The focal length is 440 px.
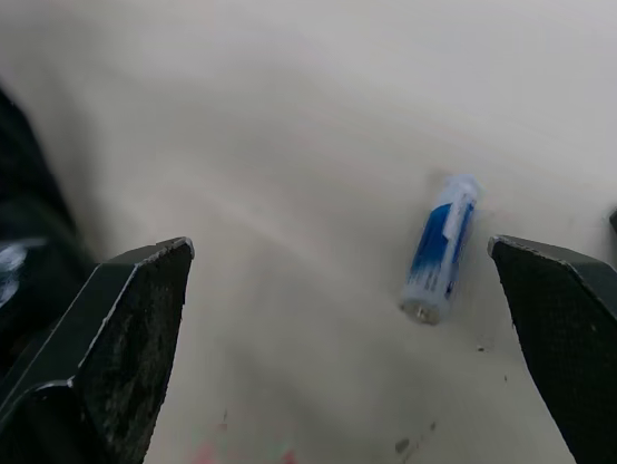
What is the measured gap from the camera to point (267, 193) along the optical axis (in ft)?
0.508

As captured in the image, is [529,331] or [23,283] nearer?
[529,331]

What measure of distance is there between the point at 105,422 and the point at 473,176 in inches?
5.46

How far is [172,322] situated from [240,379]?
0.039 metres

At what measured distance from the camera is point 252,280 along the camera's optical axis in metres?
0.136

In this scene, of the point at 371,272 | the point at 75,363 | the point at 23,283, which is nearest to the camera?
the point at 75,363

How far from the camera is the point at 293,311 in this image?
13.1 cm

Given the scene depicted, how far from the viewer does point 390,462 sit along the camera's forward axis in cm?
10.9

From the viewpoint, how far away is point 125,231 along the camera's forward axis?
0.479 feet

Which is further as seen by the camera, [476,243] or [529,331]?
[476,243]

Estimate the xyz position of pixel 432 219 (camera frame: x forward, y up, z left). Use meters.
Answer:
(0.138, 0.004, -0.039)

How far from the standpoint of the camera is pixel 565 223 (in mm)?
147

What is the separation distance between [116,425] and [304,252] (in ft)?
0.286

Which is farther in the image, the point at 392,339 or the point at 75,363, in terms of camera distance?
the point at 392,339

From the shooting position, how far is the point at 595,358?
67 millimetres

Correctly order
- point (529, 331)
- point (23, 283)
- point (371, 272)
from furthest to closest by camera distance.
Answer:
1. point (371, 272)
2. point (23, 283)
3. point (529, 331)

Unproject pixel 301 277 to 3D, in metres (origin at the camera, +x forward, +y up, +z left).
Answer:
(0.137, -0.014, 0.002)

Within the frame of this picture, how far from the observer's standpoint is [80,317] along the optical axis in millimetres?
61

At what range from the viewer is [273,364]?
0.401 ft

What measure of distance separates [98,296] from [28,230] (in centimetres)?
6.8

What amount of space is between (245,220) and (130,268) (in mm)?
79

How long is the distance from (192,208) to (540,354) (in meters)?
0.113

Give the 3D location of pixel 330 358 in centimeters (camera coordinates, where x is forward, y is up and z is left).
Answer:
(12.3, -3.5, -0.6)
